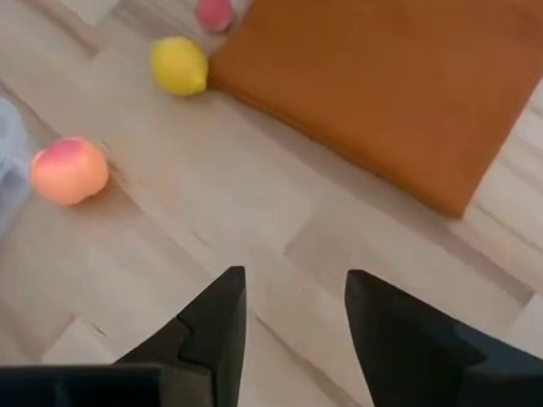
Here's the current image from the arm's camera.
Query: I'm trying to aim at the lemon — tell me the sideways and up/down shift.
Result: Left: 68 millimetres / up: 61 millimetres.
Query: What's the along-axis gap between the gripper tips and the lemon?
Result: 232 millimetres.
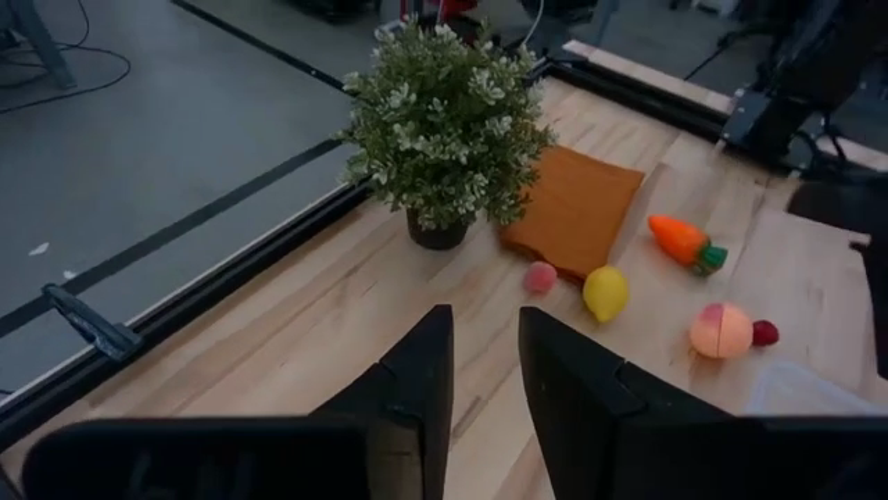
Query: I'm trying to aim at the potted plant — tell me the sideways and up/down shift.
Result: Left: 12 millimetres / up: 25 millimetres.
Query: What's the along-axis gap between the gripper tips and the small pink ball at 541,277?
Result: 326 millimetres.
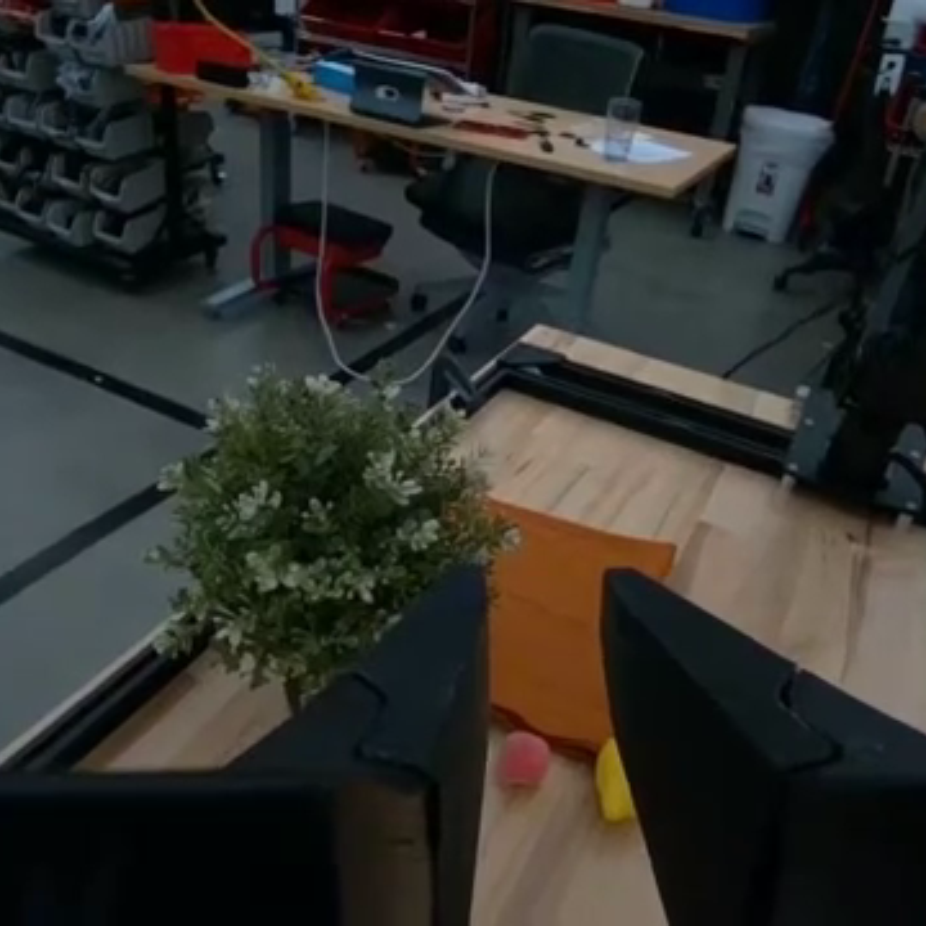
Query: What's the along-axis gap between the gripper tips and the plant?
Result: 282 millimetres.
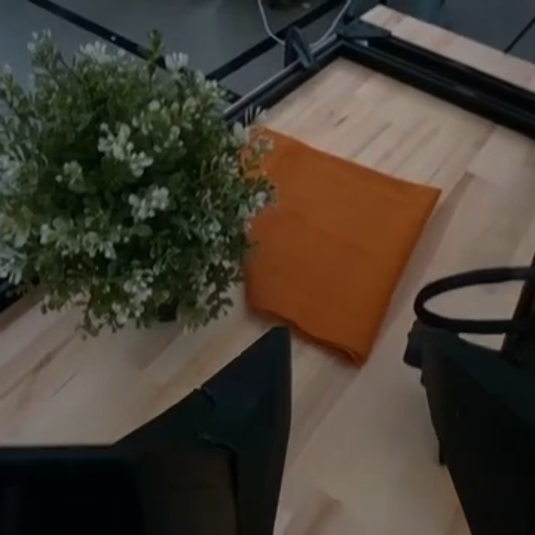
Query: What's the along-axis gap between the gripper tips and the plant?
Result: 168 millimetres.
